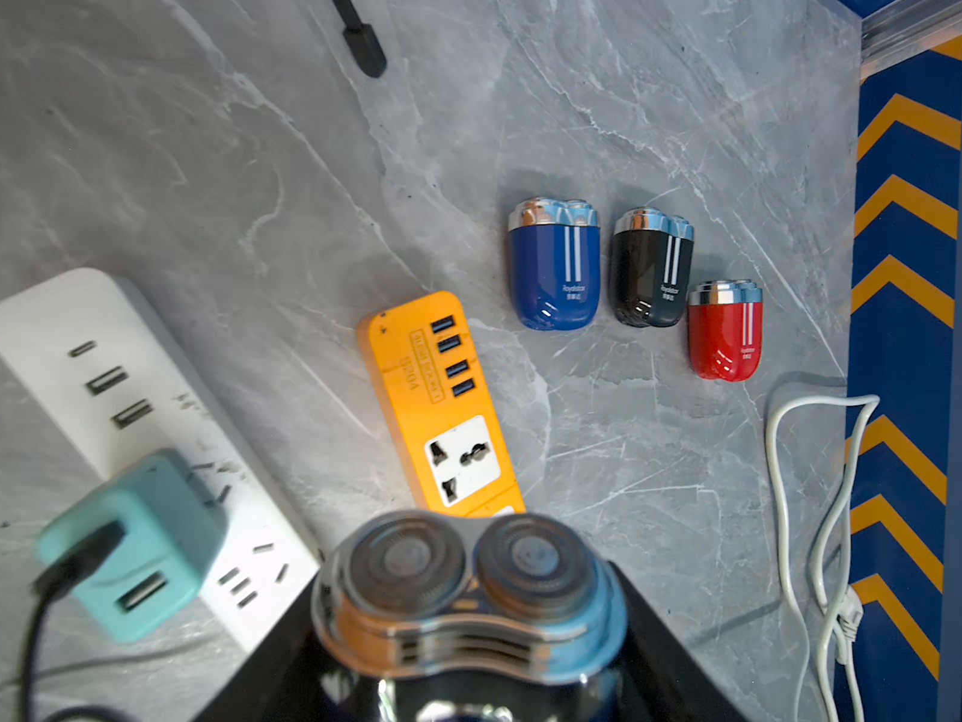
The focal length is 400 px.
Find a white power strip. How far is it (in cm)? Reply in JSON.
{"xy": [80, 337], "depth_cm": 14.6}
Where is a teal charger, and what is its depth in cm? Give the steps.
Position in the image: (156, 500)
Edge pixels: (96, 490), (185, 605)
Size in pixels = sqrt((185 - 96)^2 + (605 - 490)^2) = 145 px
True size ≈ 4.1 cm
Depth = focal length * true size / size in pixels = 400 * 4.1 / 145 = 11.3 cm
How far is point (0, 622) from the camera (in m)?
0.16
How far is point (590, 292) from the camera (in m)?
0.23
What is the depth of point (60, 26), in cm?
16.0
